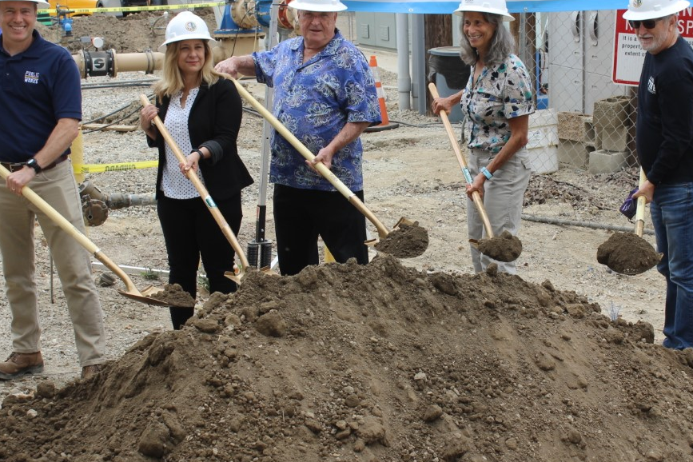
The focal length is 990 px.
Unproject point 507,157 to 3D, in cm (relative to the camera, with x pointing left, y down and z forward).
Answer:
(-90, -41, 548)

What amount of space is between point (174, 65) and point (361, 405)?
2.24 m

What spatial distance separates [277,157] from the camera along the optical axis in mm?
5494

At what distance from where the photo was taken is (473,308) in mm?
4799

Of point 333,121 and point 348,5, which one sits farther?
point 348,5

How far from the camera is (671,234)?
16.9 ft

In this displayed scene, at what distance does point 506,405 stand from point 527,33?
26.3 feet

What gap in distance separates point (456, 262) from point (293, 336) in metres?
3.49

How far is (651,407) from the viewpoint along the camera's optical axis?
443 centimetres

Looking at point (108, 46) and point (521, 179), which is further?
point (108, 46)

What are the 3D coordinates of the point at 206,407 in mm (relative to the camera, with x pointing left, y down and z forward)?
(572, 723, 4107)

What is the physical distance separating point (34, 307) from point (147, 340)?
4.05ft

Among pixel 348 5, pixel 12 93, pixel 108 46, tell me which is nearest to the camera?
pixel 12 93

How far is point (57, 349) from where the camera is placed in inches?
246

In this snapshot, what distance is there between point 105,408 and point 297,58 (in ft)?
6.99

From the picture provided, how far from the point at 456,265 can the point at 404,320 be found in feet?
10.0

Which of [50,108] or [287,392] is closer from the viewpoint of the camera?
[287,392]

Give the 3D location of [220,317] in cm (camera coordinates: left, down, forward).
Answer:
(57, 39, 455)

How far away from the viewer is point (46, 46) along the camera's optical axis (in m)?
5.28

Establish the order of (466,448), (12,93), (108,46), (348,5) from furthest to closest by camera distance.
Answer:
1. (108,46)
2. (348,5)
3. (12,93)
4. (466,448)

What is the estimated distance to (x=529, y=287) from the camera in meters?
5.03

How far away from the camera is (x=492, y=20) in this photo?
5.47 meters

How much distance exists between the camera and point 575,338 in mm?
4778
